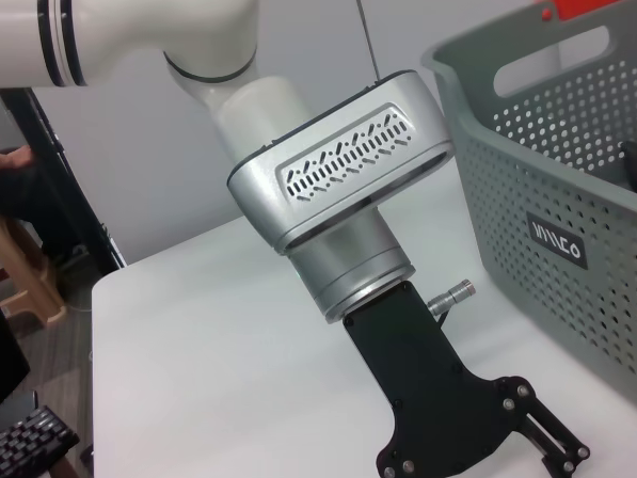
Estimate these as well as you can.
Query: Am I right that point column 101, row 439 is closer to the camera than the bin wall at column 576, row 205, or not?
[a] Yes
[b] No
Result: [b]
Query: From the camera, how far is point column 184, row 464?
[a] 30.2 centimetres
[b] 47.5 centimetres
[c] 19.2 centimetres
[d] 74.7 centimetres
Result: [b]
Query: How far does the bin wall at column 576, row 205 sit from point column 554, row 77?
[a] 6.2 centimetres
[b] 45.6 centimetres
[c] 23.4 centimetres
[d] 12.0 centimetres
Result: [c]
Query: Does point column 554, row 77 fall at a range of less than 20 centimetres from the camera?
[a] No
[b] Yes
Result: [a]
